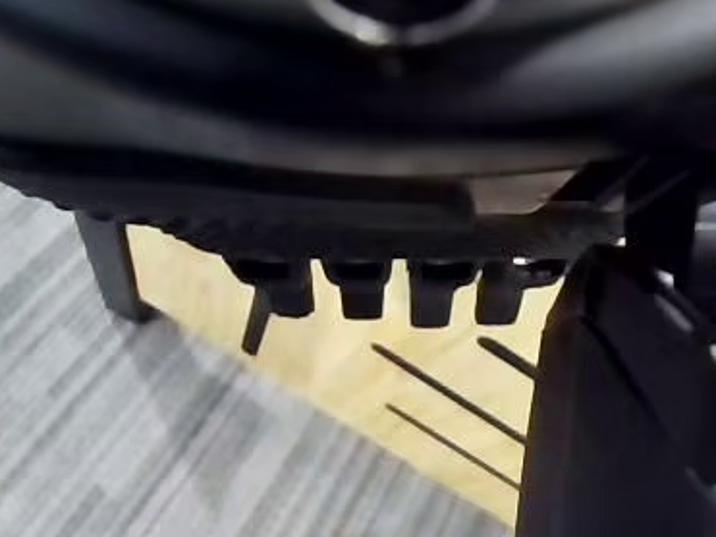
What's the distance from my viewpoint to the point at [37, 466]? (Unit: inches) 22.1
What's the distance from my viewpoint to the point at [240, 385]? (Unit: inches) 25.0
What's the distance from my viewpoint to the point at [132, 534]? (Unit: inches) 21.9
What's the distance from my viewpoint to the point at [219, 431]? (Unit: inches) 24.1
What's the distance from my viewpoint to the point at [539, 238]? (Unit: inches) 2.9
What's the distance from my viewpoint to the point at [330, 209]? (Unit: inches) 2.6
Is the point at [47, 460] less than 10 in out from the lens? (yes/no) no
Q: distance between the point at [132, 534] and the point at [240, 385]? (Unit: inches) 7.1
